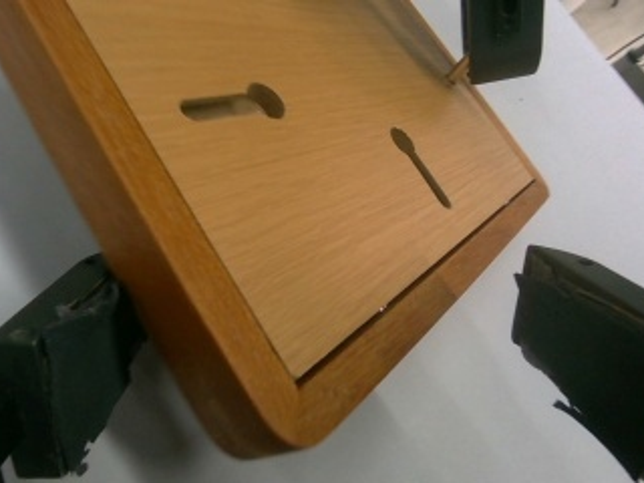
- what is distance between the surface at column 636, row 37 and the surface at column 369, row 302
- About 4.152 m.
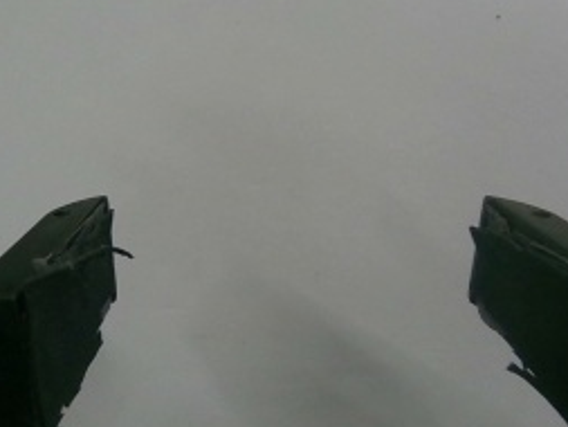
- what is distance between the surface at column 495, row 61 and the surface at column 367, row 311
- About 0.130 m.
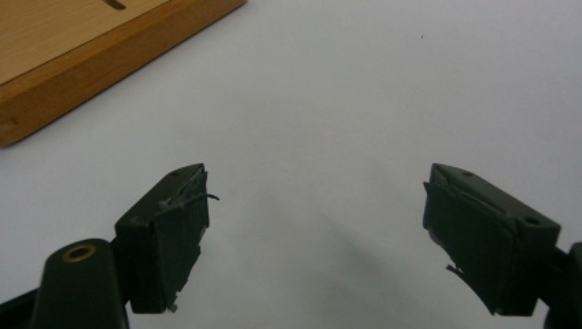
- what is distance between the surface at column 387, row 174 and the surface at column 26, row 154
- About 0.166 m.
